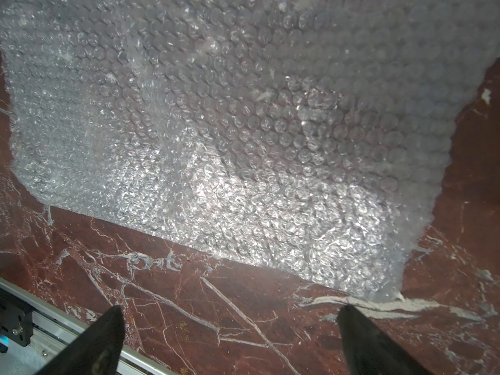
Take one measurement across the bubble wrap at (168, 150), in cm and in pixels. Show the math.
Physical size ≈ 41.3 cm
Edges: (12, 150), (448, 150)
Size in pixels = 448 − 12 = 436 px
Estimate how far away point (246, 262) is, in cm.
20.5
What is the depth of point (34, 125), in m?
0.241
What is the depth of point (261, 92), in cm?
17.0
